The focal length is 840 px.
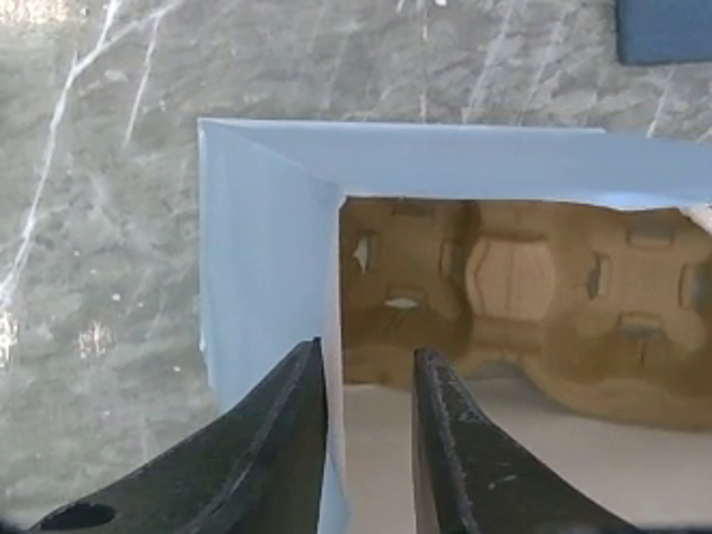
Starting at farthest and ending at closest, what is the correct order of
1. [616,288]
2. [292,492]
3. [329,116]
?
[329,116] > [616,288] > [292,492]

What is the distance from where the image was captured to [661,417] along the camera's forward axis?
0.359m

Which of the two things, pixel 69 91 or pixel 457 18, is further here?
pixel 457 18

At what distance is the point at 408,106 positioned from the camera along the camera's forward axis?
413 millimetres

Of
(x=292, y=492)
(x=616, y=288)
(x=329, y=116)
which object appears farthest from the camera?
(x=329, y=116)

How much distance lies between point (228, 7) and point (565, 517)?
1.132ft

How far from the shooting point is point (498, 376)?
0.398m

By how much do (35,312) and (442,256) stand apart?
185mm

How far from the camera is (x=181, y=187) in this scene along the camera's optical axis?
0.390 metres

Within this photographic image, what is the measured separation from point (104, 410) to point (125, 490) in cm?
33.0

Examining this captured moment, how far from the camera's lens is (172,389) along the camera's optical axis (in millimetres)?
405

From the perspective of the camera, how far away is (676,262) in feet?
1.192

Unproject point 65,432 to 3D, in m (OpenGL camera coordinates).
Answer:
(-0.134, -0.076, -0.394)

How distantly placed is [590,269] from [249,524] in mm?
320

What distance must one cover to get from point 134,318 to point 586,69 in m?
0.262

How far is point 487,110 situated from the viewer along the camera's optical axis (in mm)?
425

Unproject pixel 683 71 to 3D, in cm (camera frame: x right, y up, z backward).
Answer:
(18.1, 10.8, -45.4)

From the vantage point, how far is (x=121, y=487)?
8.5cm

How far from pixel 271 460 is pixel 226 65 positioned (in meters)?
0.319

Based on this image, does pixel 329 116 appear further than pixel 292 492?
Yes

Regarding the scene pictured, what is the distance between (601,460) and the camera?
32.9cm

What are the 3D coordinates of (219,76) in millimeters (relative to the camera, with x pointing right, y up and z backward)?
(-62, 87, -386)

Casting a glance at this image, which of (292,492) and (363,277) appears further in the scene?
(363,277)
